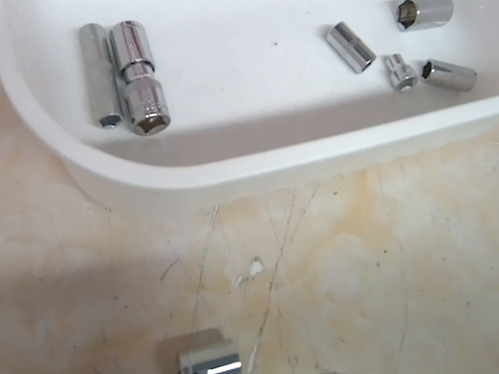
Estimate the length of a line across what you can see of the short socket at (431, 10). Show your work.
Physical size: about 3.1 cm
Edges: (397, 14), (453, 8)
Size in pixels = sqrt((453 - 397)^2 + (14 - 8)^2) = 56 px
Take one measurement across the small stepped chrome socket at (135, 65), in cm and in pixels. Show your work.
Physical size: about 5.0 cm
Edges: (124, 21), (153, 134)
Size in pixels = sqrt((153 - 124)^2 + (134 - 21)^2) = 117 px
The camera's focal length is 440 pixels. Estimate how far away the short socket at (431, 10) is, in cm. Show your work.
Depth = focal length * physical size / size in pixels = 440 * 3.1 / 56 = 24.4 cm
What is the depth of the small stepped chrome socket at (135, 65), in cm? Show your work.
Depth = focal length * physical size / size in pixels = 440 * 5.0 / 117 = 18.8 cm
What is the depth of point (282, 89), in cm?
21.5
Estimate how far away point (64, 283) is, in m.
0.162
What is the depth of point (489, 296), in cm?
19.3
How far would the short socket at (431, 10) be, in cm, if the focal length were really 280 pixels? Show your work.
Depth = focal length * physical size / size in pixels = 280 * 3.1 / 56 = 15.5 cm
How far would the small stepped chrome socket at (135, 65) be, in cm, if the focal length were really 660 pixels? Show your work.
Depth = focal length * physical size / size in pixels = 660 * 5.0 / 117 = 28.2 cm
